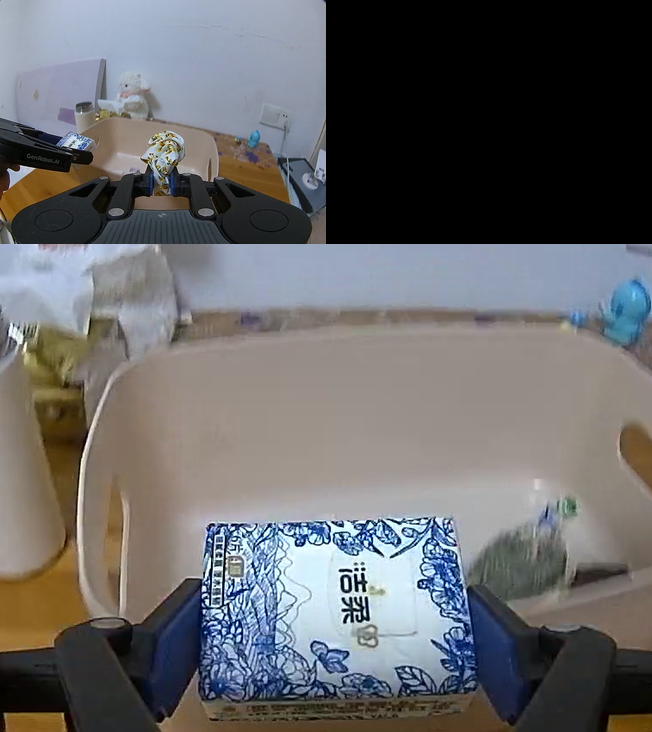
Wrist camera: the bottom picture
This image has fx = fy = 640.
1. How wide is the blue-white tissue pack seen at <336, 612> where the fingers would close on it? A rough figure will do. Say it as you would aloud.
Two inches.
